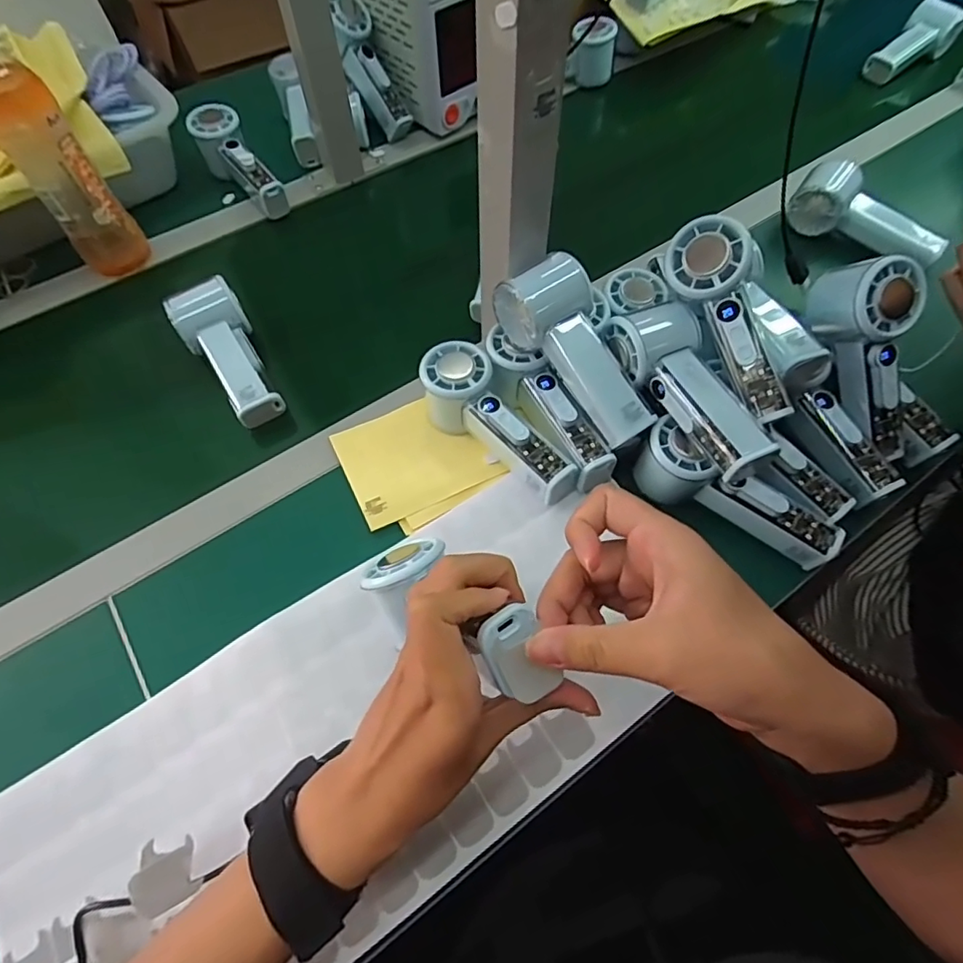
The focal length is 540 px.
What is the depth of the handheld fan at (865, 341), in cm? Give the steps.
Edge pixels: (912, 259), (882, 454)
True size ≈ 15.5 cm
Size in pixels = √((912 − 882)² + (454 − 259)²) = 197 px
Depth = focal length × true size / size in pixels = 540 × 15.5 / 197 = 42.5 cm
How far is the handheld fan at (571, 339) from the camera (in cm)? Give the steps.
Edge pixels: (527, 270), (629, 443)
True size ≈ 15.5 cm
Size in pixels = √((629 − 527)² + (443 − 270)²) = 201 px
Depth = focal length × true size / size in pixels = 540 × 15.5 / 201 = 41.6 cm
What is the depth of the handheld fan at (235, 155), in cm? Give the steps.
Edge pixels: (201, 105), (274, 220)
True size ≈ 15.8 cm
Size in pixels = √((274 − 201)² + (220 − 105)²) = 136 px
Depth = focal length × true size / size in pixels = 540 × 15.8 / 136 = 62.7 cm
